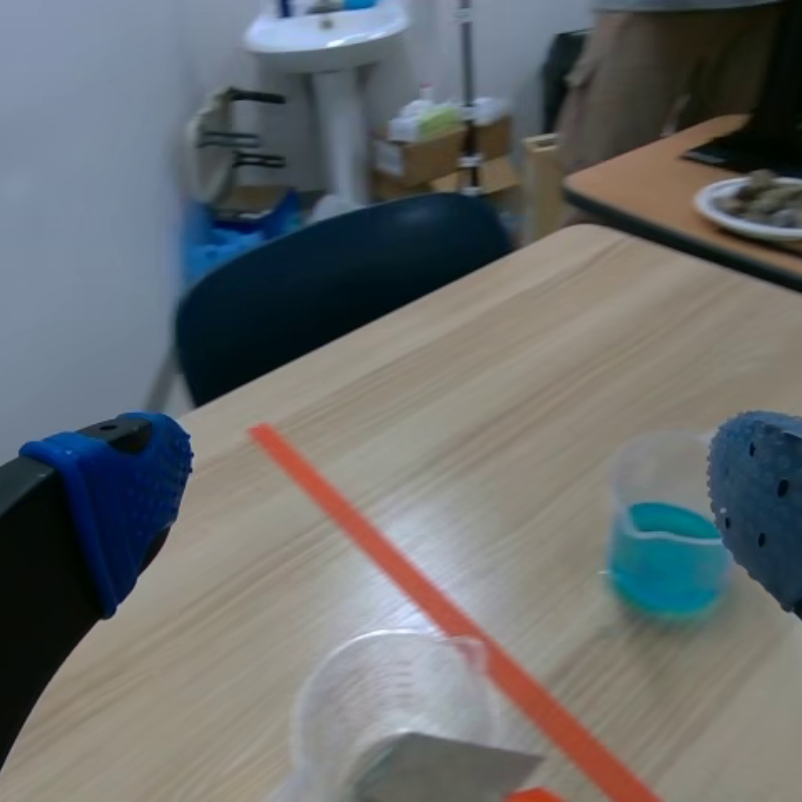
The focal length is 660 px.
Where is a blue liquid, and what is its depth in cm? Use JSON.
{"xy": [669, 577], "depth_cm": 39.9}
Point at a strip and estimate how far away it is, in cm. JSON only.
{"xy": [538, 705], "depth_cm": 38.3}
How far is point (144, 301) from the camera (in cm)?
170.4
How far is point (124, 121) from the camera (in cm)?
166.5
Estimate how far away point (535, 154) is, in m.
1.916
